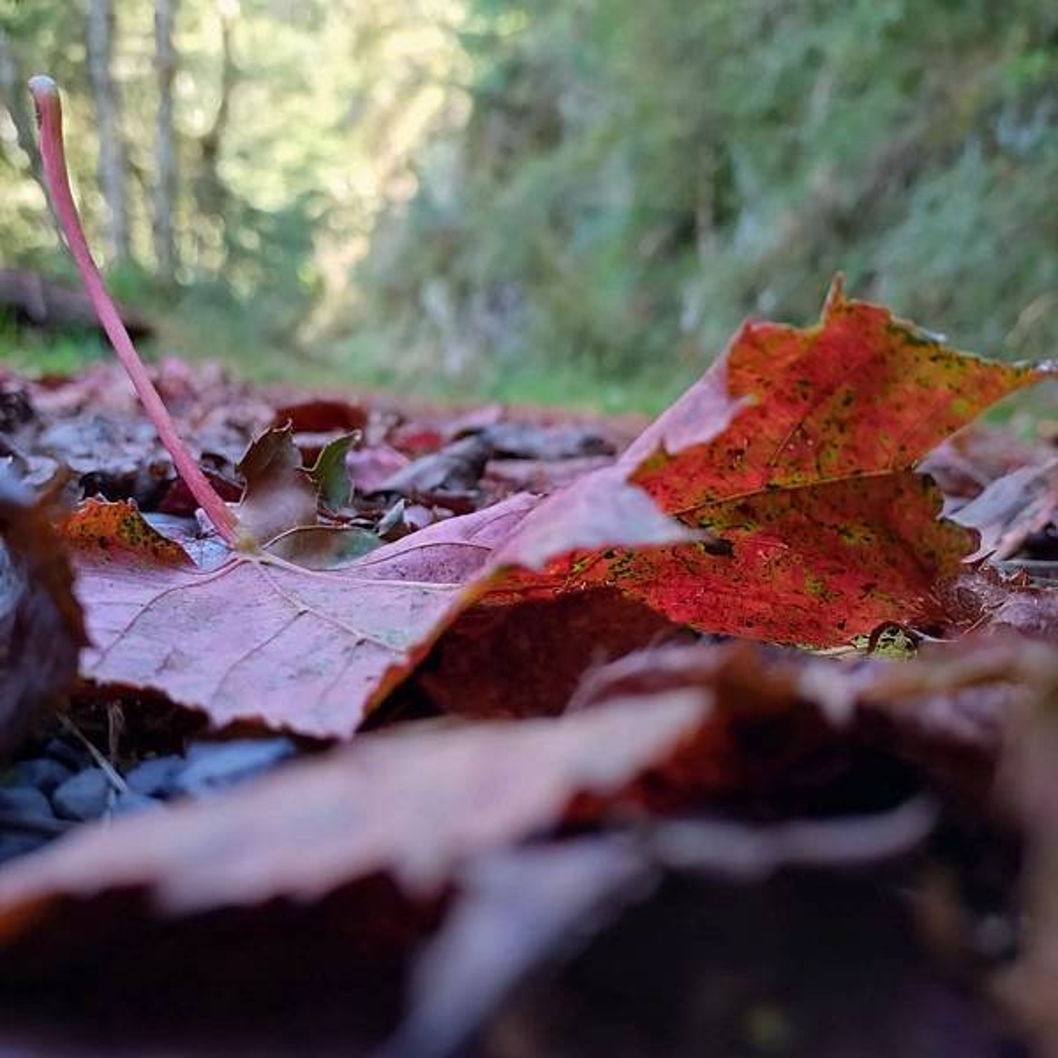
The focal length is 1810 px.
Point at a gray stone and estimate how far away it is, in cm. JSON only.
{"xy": [230, 762], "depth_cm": 26.6}
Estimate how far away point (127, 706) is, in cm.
29.8
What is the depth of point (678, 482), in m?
0.33
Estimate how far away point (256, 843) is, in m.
0.20
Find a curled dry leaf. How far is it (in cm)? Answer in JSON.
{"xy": [834, 706], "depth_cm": 21.2}
